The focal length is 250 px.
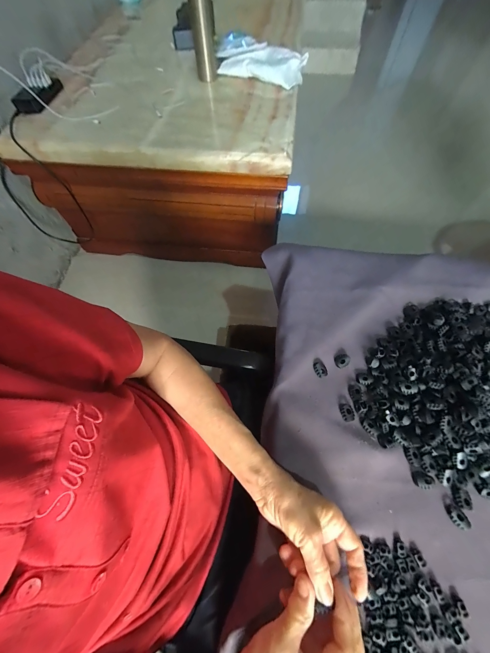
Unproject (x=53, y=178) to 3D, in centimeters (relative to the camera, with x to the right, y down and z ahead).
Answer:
(-66.1, -51.0, 85.9)

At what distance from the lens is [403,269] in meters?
0.438

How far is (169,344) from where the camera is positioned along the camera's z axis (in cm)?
32.0

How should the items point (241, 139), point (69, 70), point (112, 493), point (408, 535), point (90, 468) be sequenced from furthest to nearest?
point (69, 70), point (241, 139), point (408, 535), point (112, 493), point (90, 468)

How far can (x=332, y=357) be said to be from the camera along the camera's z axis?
1.241 ft

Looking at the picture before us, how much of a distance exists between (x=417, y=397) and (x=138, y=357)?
1.156 feet

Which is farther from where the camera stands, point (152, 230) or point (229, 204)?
point (152, 230)

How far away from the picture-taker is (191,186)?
795mm

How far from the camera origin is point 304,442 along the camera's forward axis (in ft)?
1.078

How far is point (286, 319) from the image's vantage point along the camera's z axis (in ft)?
1.367

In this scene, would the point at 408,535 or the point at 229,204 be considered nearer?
the point at 408,535

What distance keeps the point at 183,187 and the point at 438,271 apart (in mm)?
739

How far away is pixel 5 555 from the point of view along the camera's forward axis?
14.0 cm

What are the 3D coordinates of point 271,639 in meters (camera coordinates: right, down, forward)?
(0.023, 0.270, 0.215)

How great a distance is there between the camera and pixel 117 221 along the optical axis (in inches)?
39.56

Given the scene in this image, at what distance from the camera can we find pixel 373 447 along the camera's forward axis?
32.1 centimetres

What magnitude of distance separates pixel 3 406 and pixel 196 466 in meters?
0.234

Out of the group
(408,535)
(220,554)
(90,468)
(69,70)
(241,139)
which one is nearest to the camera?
(90,468)

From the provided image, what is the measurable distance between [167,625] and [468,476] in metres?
0.413

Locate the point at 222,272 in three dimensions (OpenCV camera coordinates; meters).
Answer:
(-0.103, -0.255, 1.170)

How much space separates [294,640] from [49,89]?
1.435 meters

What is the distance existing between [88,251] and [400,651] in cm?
146.4

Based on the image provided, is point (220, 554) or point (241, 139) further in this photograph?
point (241, 139)
